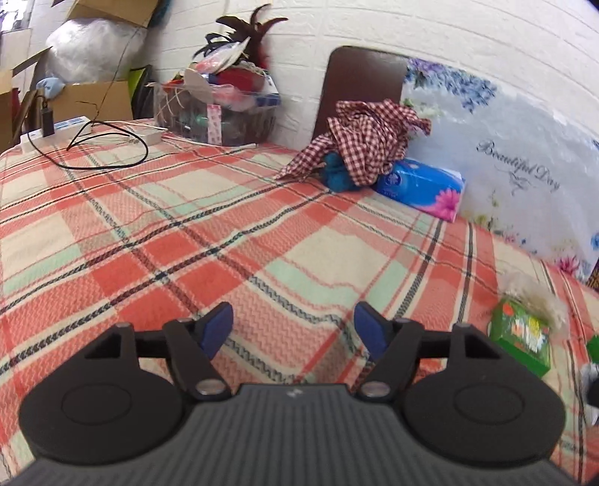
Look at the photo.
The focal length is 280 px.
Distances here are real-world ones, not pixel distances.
A straight line from point (139, 153) to point (75, 350) would be 0.37 meters long.
A string stretched from point (79, 246) to point (246, 82) would measure 0.43 meters.
From the camera's viewpoint, the closer of point (510, 347) and point (75, 350) is point (75, 350).
By my estimate, point (380, 383) is 0.06 meters from the camera.
